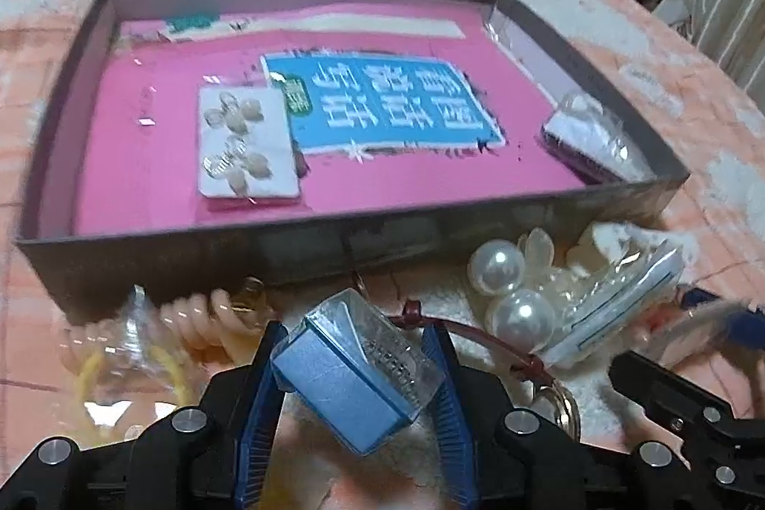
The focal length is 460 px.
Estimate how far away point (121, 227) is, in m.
0.16
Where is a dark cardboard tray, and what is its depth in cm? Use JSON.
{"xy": [176, 266], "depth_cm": 13.0}
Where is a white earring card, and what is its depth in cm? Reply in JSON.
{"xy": [247, 155], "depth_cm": 18.3}
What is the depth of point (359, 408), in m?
0.08
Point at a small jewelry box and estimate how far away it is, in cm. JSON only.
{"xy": [354, 385], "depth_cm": 8.5}
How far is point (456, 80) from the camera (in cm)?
27.1
